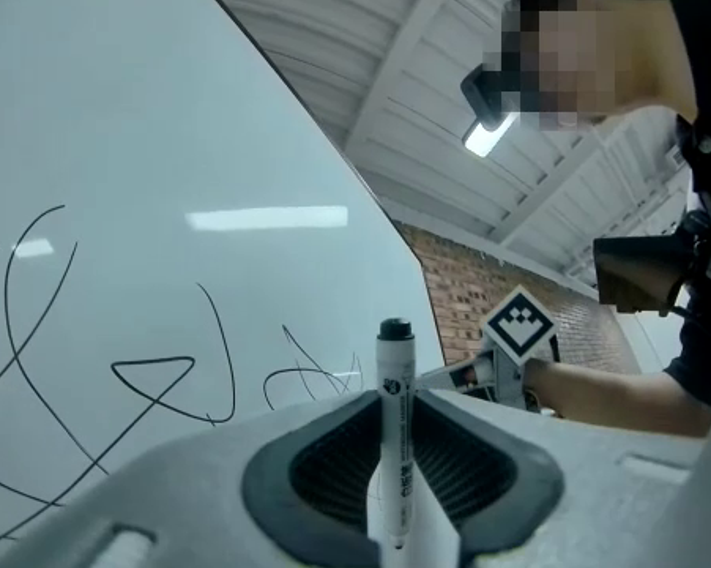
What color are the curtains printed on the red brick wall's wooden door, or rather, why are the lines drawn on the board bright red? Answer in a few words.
The lines are black, not red.
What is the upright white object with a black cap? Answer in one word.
Marker
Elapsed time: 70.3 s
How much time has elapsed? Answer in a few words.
70.3 seconds
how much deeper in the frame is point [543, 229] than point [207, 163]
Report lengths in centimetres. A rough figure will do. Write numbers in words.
two hundred nine centimetres
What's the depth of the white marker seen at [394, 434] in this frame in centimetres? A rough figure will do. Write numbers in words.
ten centimetres
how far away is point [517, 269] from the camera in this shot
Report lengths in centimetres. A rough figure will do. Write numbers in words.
two hundred thirty-six centimetres
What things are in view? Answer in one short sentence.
A marker, a whiteboard with scribbles, a person, a brick wall, a black and white square tag and a ceiling light are in view.
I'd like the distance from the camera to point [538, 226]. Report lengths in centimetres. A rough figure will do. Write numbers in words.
two hundred twenty-four centimetres
